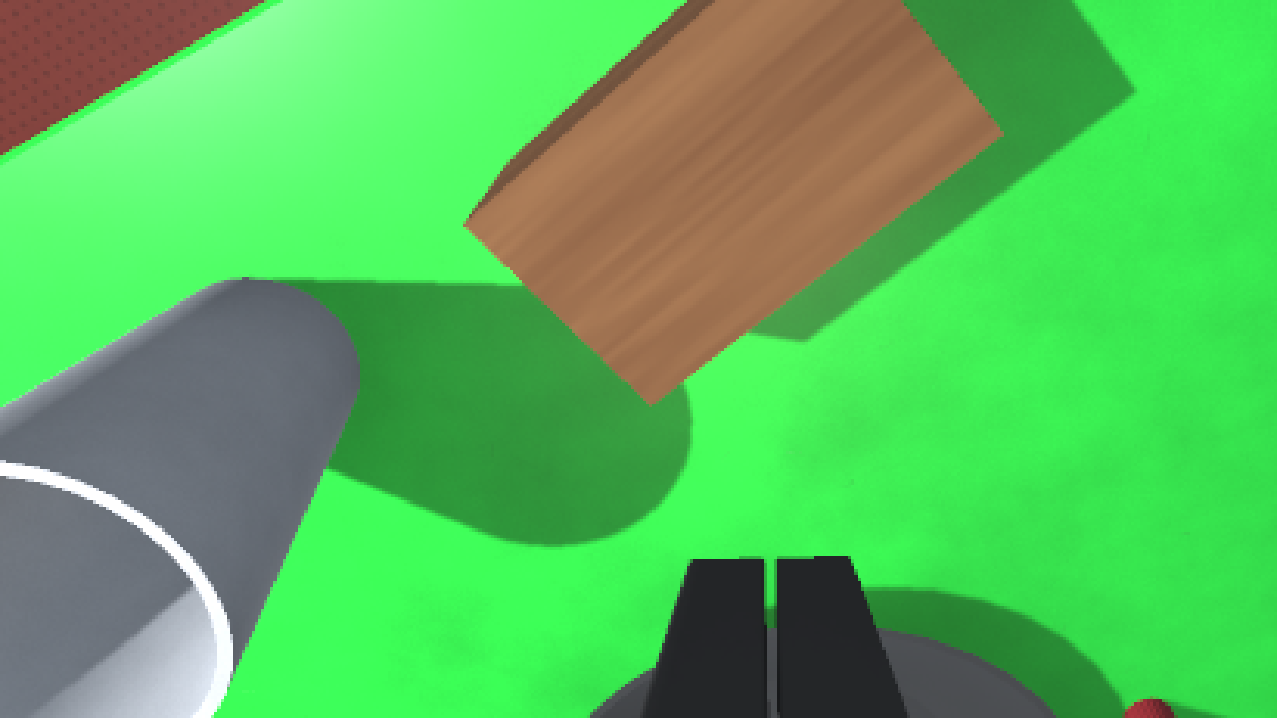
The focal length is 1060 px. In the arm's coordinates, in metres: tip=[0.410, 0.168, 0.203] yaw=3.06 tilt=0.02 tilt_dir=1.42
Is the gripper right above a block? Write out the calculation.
Block: pixel (731, 153)
Going straight down, the gripper lands at: (762, 127)
Offset right in the picture ≈ -0.007 m
Offset up in the picture ≈ -0.006 m
Picture right, in the arm's axes = (cos(yaw), sin(yaw)) = (cos(3.06), sin(3.06)) = (-0.997, 0.082)
Picture up, in the arm's axes = (-sin(yaw), cos(yaw)) = (-0.082, -0.997)
Move = offset right · picture right + offset up · picture up = -0.007 · (-0.997, 0.082) + (-0.006) · (-0.082, -0.997) = (0.007, 0.005) m
Target = tip + move = (0.410, 0.168) + (0.007, 0.005) = (0.417, 0.173) m
Length of the move = √(0.007² + 0.005²) = 0.009 m
Lined up (within 0.02 m)? 0.009 < 0.02, so yes
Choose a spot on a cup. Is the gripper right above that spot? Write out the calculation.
Cup: pixel (63, 579)
Going straight down, the gripper lands at: (762, 127)
Offset right in the picture ≈ -0.165 m
Offset up in the picture ≈ -0.100 m
Picture right, in the arm's axes = (cos(yaw), sin(yaw)) = (cos(3.06), sin(3.06)) = (-0.997, 0.082)
Picture up, in the arm's axes = (-sin(yaw), cos(yaw)) = (-0.082, -0.997)
Move = offset right · picture right + offset up · picture up = -0.165 · (-0.997, 0.082) + (-0.100) · (-0.082, -0.997) = (0.173, 0.086) m
Target = tip + move = (0.410, 0.168) + (0.173, 0.086) = (0.583, 0.254) m
Length of the move = √(0.173² + 0.086²) = 0.193 m
Lined up (within 0.02 m)? 0.193 ≥ 0.02, so no
